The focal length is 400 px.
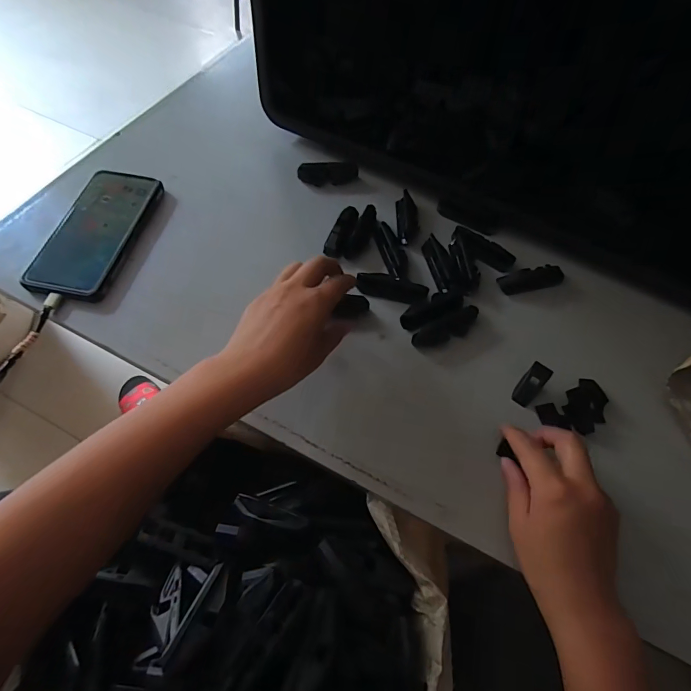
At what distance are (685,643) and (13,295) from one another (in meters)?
0.642

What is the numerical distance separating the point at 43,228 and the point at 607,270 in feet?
2.019

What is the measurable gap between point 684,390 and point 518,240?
220mm

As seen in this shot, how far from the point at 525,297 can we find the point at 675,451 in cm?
18.7

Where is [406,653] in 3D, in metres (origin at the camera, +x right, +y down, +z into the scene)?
(0.042, 0.212, 0.275)

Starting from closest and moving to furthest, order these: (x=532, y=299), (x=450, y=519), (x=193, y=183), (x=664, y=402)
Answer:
(x=450, y=519) → (x=664, y=402) → (x=532, y=299) → (x=193, y=183)

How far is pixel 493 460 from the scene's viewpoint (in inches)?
13.10

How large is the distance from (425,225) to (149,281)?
0.307m

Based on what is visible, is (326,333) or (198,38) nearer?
(326,333)

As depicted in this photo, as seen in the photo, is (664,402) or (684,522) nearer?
(684,522)

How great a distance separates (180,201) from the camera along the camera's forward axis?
1.552 feet

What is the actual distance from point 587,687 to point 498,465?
5.52 inches

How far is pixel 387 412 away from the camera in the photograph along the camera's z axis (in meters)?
0.350

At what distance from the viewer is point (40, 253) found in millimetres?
411

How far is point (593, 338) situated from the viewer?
0.403m

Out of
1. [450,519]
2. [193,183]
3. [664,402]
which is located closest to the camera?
[450,519]

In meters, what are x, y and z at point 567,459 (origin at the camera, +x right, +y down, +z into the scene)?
(0.160, 0.083, 0.289)

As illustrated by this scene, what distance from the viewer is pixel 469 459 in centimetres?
33.1

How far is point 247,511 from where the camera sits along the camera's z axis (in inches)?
13.42

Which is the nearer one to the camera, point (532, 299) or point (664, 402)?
point (664, 402)

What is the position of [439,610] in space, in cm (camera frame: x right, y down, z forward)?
(6.9, 19.3, 29.2)

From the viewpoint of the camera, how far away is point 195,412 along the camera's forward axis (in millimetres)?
253

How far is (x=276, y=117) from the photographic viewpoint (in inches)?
20.11
